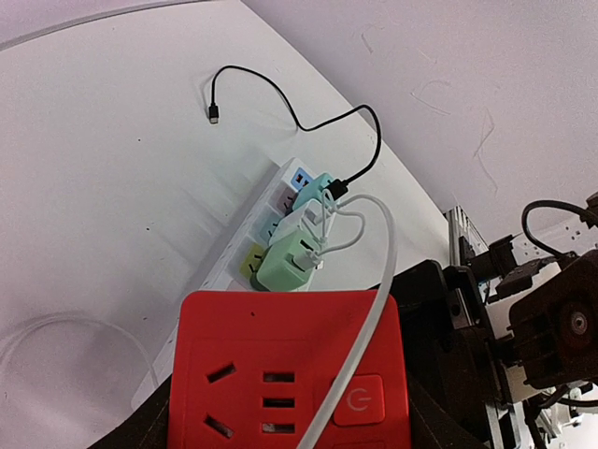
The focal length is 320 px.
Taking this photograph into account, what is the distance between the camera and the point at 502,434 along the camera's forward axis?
0.332 ft

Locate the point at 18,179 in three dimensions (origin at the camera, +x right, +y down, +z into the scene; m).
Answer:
(-0.207, -0.030, 0.180)

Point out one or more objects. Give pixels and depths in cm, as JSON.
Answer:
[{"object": "red block", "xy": [291, 351], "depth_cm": 7.5}]

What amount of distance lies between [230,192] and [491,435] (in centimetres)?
29.0

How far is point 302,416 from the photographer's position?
0.066m

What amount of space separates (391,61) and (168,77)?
0.461m

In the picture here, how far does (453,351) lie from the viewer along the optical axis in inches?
4.74

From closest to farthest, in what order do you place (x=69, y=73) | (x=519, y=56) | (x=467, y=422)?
(x=467, y=422), (x=69, y=73), (x=519, y=56)

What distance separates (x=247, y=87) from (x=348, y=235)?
24.9cm

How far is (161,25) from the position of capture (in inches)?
14.44

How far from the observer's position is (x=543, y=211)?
64.0 cm

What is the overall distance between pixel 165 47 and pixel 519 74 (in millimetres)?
652

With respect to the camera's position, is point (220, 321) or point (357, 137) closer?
point (220, 321)

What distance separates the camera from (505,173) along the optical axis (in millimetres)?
630

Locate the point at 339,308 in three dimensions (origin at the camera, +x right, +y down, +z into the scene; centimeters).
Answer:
(1.3, 2.3, 8.1)

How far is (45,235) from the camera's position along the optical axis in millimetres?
182

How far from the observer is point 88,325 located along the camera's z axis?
0.177 meters
